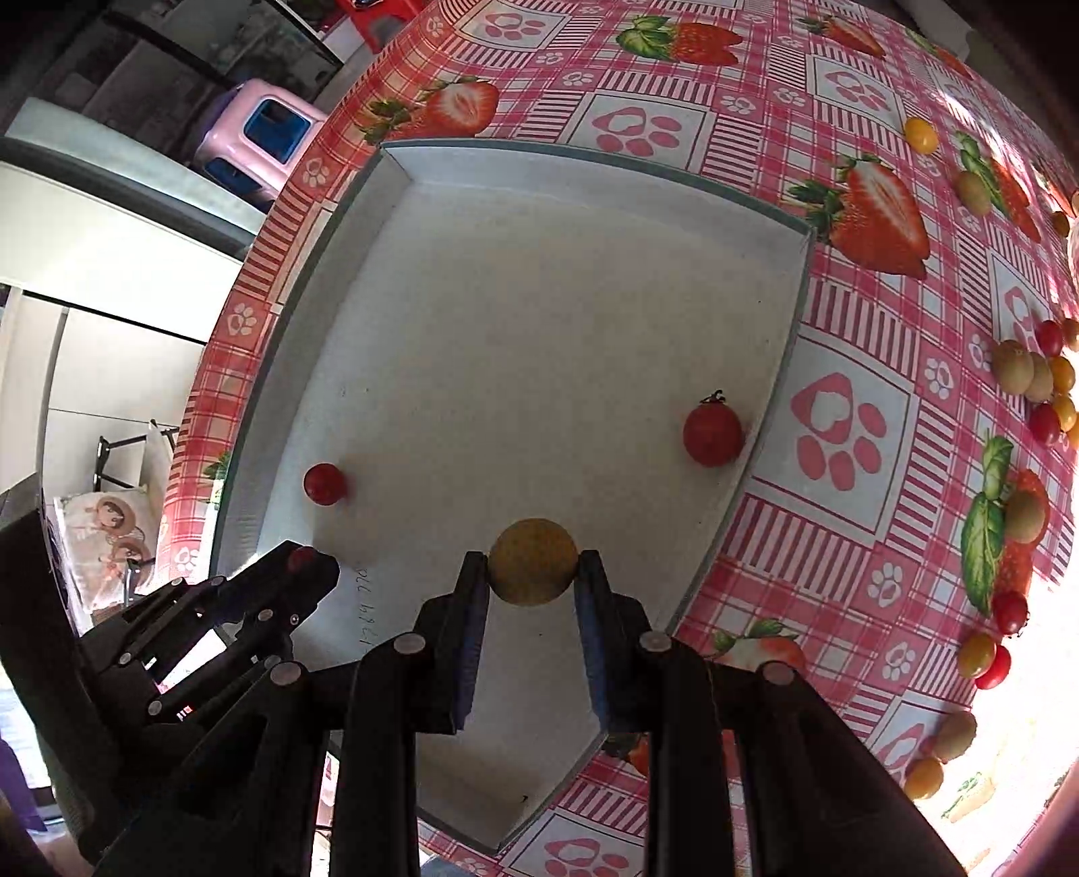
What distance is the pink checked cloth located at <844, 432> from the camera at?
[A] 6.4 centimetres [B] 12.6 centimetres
[B] 12.6 centimetres

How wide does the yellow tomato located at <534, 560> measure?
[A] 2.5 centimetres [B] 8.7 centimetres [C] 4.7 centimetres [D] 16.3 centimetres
[A] 2.5 centimetres

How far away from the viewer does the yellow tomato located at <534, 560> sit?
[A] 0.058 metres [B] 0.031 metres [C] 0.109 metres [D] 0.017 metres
[C] 0.109 metres

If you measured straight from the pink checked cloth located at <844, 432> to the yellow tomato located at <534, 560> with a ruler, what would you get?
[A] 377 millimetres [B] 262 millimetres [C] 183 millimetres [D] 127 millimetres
[D] 127 millimetres

